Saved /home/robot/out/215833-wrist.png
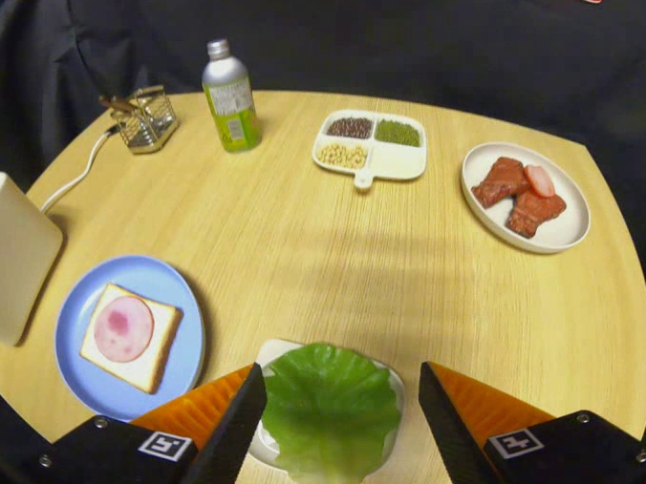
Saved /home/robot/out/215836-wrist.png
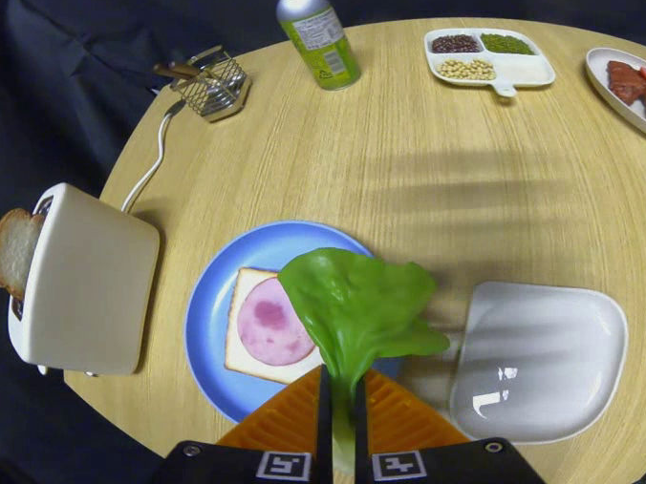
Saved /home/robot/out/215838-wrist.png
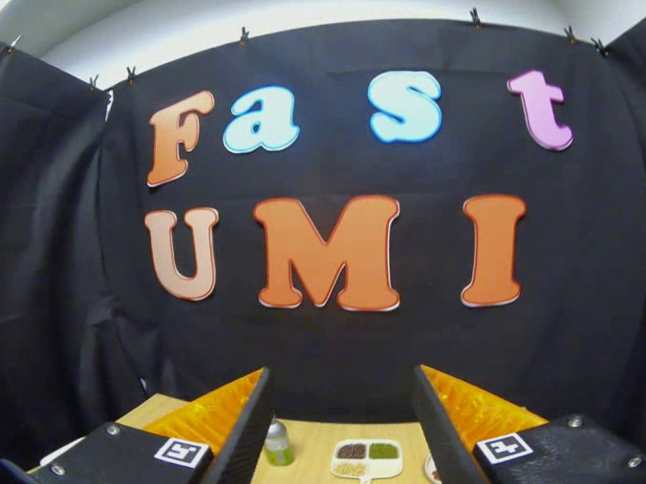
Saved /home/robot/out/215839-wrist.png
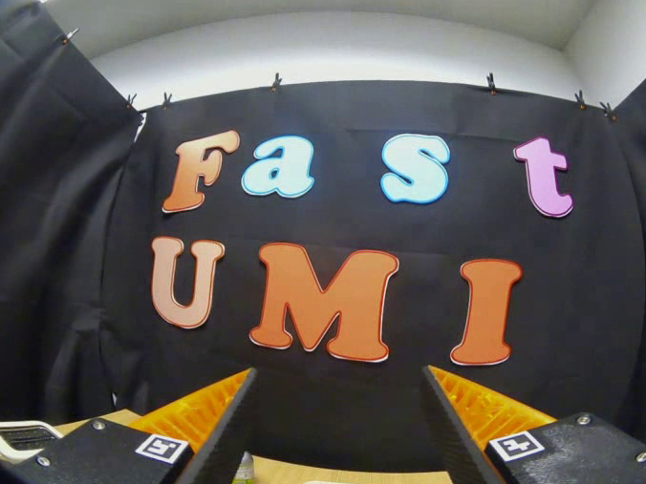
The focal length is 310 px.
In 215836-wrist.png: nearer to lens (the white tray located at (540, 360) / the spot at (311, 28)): white tray located at (540, 360)
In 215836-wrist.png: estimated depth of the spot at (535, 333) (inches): 7.3
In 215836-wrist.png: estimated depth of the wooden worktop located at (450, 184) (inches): 10.5
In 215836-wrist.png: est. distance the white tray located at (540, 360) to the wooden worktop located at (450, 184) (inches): 7.5
